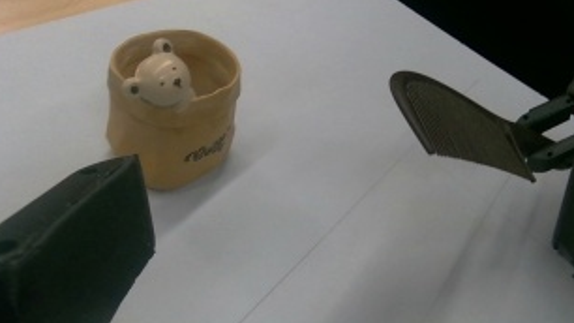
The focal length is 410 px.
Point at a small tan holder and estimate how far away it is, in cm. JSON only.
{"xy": [181, 138], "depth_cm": 24.8}
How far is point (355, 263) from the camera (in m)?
0.296
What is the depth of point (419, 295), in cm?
29.6
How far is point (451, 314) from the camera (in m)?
0.296
